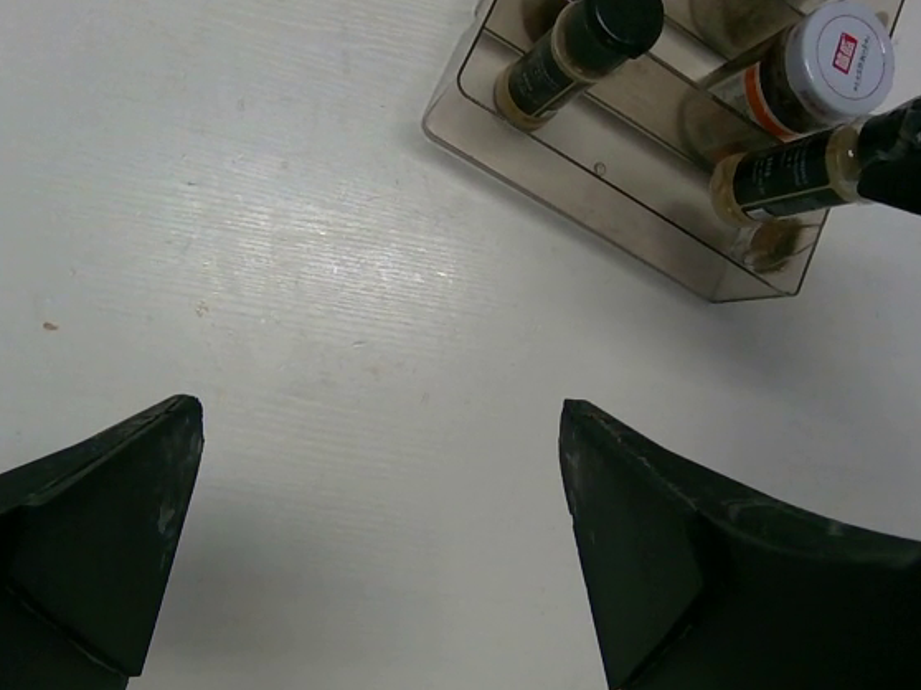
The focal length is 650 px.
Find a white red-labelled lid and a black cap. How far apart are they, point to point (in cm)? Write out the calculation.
White red-labelled lid: pixel (839, 51), depth ~ 33.4 cm
Black cap: pixel (616, 23), depth ~ 28.8 cm
Difference in the image plane ~ 13.3 cm
Depth difference = 33.4 - 28.8 = 4.6 cm
Total distance = sqrt(difference in the image plane**2 + depth difference**2) = sqrt(13.3**2 + 4.6**2) = 14.1 cm
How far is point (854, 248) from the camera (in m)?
0.458
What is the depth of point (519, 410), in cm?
38.6
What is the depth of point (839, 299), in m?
0.452
